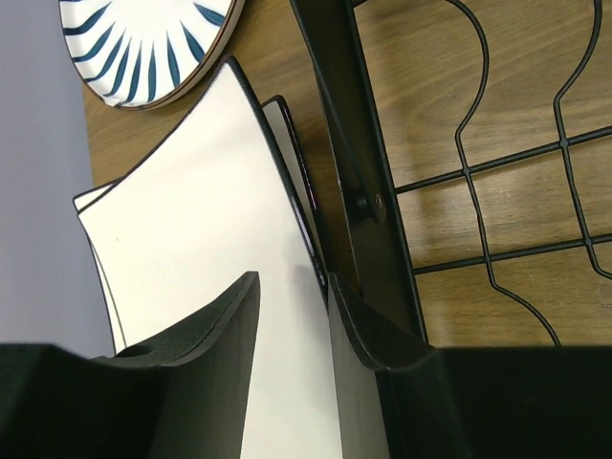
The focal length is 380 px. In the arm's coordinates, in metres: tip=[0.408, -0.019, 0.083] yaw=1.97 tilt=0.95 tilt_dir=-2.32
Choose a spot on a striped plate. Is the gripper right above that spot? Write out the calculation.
Striped plate: at (142, 48)
Spot straight below the gripper: (358, 263)
Offset right in the picture ≈ -0.164 m
Offset up in the picture ≈ 0.152 m
Picture right, in the arm's axes = (cos(yaw), sin(yaw)) = (cos(1.97), sin(1.97)) = (-0.389, 0.921)
Picture up, in the arm's axes = (-sin(yaw), cos(yaw)) = (-0.921, -0.389)
Move = offset right × picture right + offset up × picture up = -0.164 × (-0.389, 0.921) + 0.152 × (-0.921, -0.389) = (-0.076, -0.210) m
New position = tip + move = (0.408, -0.019) + (-0.076, -0.210) = (0.332, -0.229) m
Length of the move = √((-0.076)² + (-0.210)²) = 0.223 m
Lined up (within 0.02 m)? 0.223 ≥ 0.02, so no
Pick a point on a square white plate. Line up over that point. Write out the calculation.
Square white plate: at (192, 249)
Spot straight below the gripper: (358, 263)
Offset right in the picture ≈ -0.105 m
Offset up in the picture ≈ 0.006 m
Picture right, in the arm's axes = (cos(yaw), sin(yaw)) = (cos(1.97), sin(1.97)) = (-0.389, 0.921)
Picture up, in the arm's axes = (-sin(yaw), cos(yaw)) = (-0.921, -0.389)
Move = offset right × picture right + offset up × picture up = -0.105 × (-0.389, 0.921) + 0.006 × (-0.921, -0.389) = (0.035, -0.099) m
New position = tip + move = (0.408, -0.019) + (0.035, -0.099) = (0.443, -0.118) m
Length of the move = √(0.035² + (-0.099)²) = 0.105 m
Lined up before moving (within 0.02 m)? 0.105 ≥ 0.02, so no
